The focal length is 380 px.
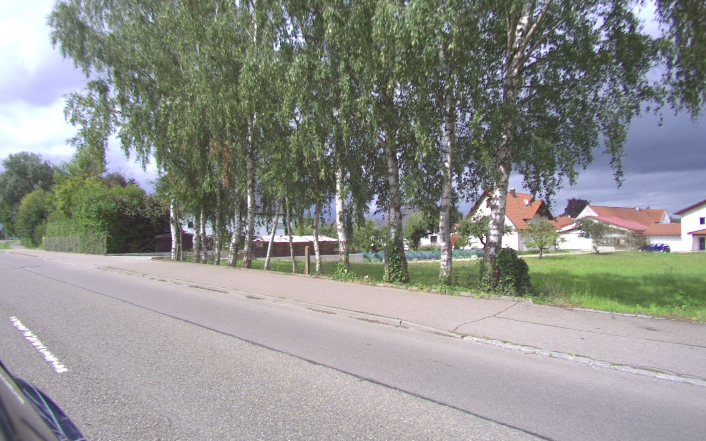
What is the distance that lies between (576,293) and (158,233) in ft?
82.0

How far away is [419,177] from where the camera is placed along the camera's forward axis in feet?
26.9

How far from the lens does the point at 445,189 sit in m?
8.60

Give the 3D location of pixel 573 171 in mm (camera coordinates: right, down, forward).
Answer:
(4369, -944, 7566)

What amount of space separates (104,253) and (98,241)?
1177 mm

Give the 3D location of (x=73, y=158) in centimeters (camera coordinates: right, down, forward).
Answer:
(-2695, -582, 3606)

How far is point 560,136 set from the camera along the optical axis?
7888mm

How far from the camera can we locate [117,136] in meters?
15.4

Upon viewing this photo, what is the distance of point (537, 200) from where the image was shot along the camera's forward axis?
9555mm

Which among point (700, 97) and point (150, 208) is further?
point (150, 208)

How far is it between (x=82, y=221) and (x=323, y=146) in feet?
78.8

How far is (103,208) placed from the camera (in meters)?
22.6

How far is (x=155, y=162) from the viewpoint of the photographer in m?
15.4

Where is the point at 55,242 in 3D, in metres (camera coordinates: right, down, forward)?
(-26.22, 1.90, 33.01)

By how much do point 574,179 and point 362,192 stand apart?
5014 millimetres

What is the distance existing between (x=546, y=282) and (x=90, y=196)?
2515 cm

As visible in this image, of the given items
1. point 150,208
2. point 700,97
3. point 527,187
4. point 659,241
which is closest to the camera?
point 700,97

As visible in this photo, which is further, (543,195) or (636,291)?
(636,291)

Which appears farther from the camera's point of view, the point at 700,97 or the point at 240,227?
the point at 240,227

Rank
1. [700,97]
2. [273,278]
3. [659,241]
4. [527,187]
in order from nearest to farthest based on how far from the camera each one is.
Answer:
[700,97]
[527,187]
[273,278]
[659,241]

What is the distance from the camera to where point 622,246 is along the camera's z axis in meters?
75.5

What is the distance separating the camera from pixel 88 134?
525 inches

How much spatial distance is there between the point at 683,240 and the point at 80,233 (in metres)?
86.7
